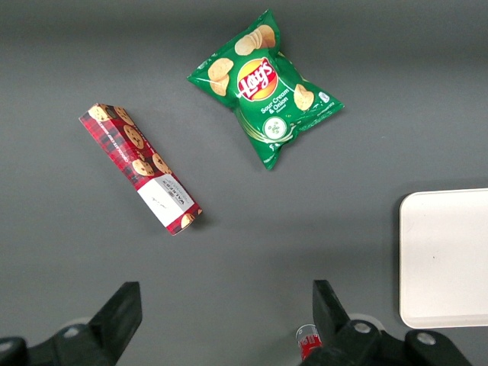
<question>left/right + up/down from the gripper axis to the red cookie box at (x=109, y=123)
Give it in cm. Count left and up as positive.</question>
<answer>[+19.9, +10.0]</answer>
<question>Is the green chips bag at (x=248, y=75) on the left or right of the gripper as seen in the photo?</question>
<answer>right</answer>
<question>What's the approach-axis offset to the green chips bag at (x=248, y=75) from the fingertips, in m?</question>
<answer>0.319</answer>
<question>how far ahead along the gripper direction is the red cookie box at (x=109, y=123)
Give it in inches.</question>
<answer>12.5</answer>
